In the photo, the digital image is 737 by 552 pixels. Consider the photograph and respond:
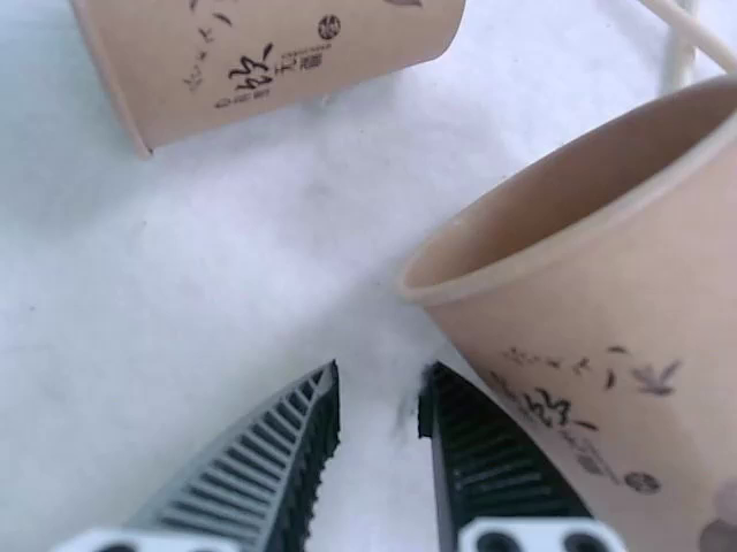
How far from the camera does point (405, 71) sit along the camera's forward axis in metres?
0.168

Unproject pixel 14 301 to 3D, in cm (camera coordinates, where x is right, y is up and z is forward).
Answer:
(-9.7, -0.7, 14.3)

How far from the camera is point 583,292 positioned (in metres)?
0.078

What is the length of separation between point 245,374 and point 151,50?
0.083 metres

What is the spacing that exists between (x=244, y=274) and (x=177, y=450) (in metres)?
0.050

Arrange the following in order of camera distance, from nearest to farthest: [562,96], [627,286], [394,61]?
[627,286] < [394,61] < [562,96]

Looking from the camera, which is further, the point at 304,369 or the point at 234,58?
the point at 304,369

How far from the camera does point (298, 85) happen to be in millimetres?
128

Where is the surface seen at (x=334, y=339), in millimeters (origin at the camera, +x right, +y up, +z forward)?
(-10, -18, 147)

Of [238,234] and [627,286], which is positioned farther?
[238,234]

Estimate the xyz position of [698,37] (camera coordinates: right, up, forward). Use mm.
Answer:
(112, 81, 176)

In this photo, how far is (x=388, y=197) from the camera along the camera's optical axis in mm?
157

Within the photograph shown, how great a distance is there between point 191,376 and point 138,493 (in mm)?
32

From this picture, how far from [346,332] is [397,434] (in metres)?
0.031

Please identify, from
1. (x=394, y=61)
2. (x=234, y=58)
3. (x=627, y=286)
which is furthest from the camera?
(x=394, y=61)

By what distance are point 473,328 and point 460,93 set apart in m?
0.098

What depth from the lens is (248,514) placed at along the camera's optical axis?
0.278ft

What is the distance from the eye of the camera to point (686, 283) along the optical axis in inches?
2.93

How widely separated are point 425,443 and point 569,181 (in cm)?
7.9

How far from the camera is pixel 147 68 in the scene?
103mm

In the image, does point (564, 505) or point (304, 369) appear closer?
point (564, 505)

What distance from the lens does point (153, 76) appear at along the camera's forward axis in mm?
105

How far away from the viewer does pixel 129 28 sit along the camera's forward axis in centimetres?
9.5
